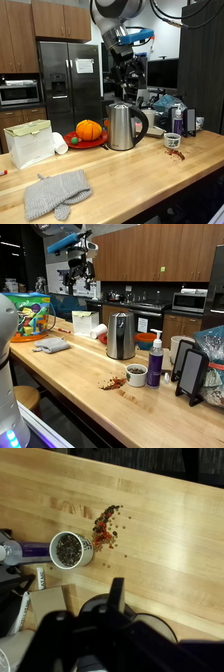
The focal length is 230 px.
How distant is the surface at (155, 520) from the surface at (143, 475)? Roughly is fine. Tell me briefly. Answer: Roughly 10 cm.
the bottle near (34, 550) further than 100 cm from cam
Write 1 for yes and 0 for no. Answer: 0
What's the range from the camera to the surface at (132, 608)? Roughly is fine. Tell me briefly. Answer: It's about 51 cm away.
Along the viewing direction, how far away is the white cup near (86, 552)? Roughly is fine. Tell me briefly. Answer: Looks like 50 cm.
Work out how far the surface at (143, 475) is from the camera's viewpoint. Roughly is fine. Tell me briefly. Answer: It's roughly 49 cm from the lens.
In this picture, how far from the camera is the surface at (95, 474)? Roughly is fine. Tell me briefly. Answer: 53 cm or so.
